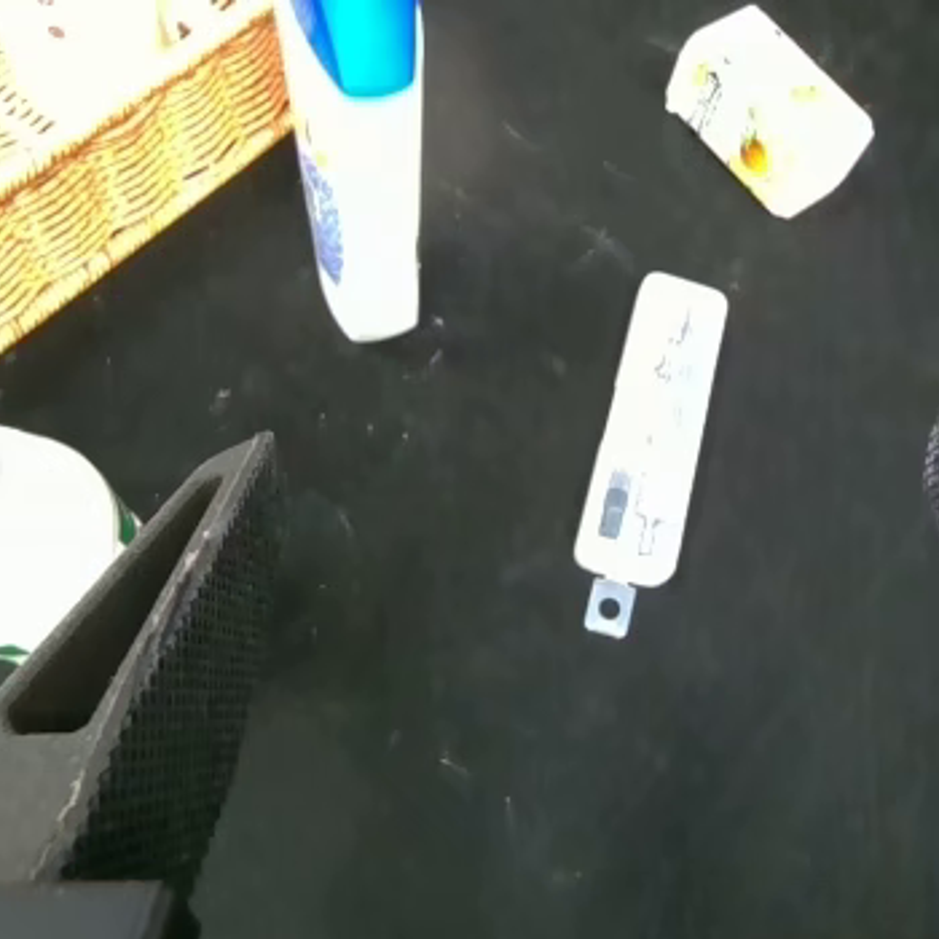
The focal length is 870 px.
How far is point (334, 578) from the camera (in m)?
0.297
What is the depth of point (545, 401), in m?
0.332
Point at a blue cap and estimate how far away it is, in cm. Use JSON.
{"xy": [376, 54], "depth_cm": 20.8}
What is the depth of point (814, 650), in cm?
30.8
